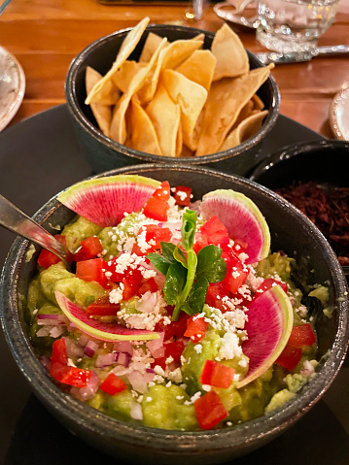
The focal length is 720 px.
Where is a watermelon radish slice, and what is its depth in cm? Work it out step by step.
Location: (266, 331)
Edge pixels: (247, 383), (279, 285)
Span in the image = sqrt((279 - 247)**2 + (383 - 285)**2) = 103 px
Real span ~ 4.6 cm
Distance from the camera = focal length * real span / span in the image = 720 * 4.6 / 103 = 32.2 cm
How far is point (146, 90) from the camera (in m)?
0.451
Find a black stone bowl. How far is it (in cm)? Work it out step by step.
Location: (129, 156)
Edge pixels: (65, 90), (267, 133)
Span in the image = sqrt((267 - 65)**2 + (133 - 90)**2) = 207 px
Real span ~ 12.1 cm
Distance from the camera = focal length * real span / span in the image = 720 * 12.1 / 207 = 42.1 cm
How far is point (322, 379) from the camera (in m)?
0.305
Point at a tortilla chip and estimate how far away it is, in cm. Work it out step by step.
Location: (127, 96)
Edge pixels: (112, 138), (164, 38)
Span in the image = sqrt((164 - 112)**2 + (138 - 38)**2) = 113 px
Real span ~ 6.8 cm
Distance from the camera = focal length * real span / span in the image = 720 * 6.8 / 113 = 43.3 cm
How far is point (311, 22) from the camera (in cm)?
57.8
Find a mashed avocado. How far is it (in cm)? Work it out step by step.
Location: (175, 355)
Edge pixels: (29, 297), (303, 381)
Span in the image = sqrt((303 - 29)**2 + (381 - 297)**2) = 287 px
Real span ~ 12.6 cm
Distance from the camera = focal length * real span / span in the image = 720 * 12.6 / 287 = 31.6 cm
